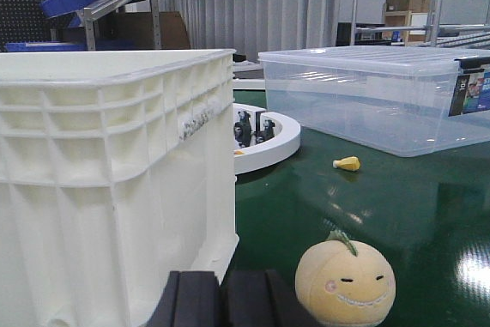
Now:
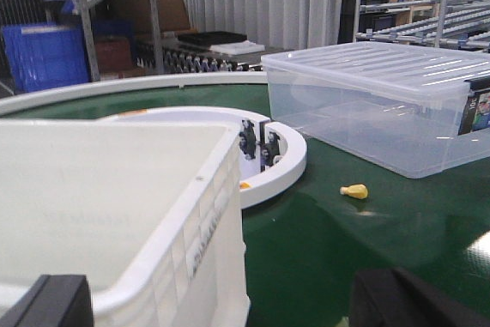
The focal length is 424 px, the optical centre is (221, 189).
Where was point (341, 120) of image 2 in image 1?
[335, 107]
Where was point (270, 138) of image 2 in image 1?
[266, 125]
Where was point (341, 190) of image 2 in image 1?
[334, 163]
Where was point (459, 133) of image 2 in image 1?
[450, 114]
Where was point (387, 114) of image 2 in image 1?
[380, 94]
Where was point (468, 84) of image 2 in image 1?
[457, 62]
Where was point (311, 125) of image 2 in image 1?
[307, 119]
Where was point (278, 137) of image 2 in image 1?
[273, 124]
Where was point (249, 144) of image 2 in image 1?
[244, 134]
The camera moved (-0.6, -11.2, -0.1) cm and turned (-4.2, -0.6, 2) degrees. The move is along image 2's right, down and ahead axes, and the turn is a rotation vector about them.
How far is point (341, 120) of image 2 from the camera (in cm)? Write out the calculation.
In image 1: (335, 107)
Lens distortion: small
With the camera's turn undone = (335, 107) rotated by (4.2, 0.6, -2) degrees = (338, 70)
Parallax in y = 70 - 120 = -50 px
Pixels from centre = 70 - 189 = -119 px
Depth = (focal length * move down - pixels from centre * move ahead) / parallax = (424 * (-11.2) - (-119) * (-0.1)) / (-50) = (-4748.8 - 11.9) / (-50) = -4760.7 / (-50) = 95.2 cm
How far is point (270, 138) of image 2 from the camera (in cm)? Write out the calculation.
In image 1: (266, 125)
Lens distortion: small
With the camera's turn undone = (266, 125) rotated by (4.2, 0.6, -2) degrees = (268, 91)
Parallax in y = 91 - 138 = -47 px
Pixels from centre = 91 - 189 = -98 px
Depth = (focal length * move down - pixels from centre * move ahead) / parallax = (424 * (-11.2) - (-98) * (-0.1)) / (-47) = (-4748.8 - 9.8) / (-47) = -4758.6 / (-47) = 101.2 cm
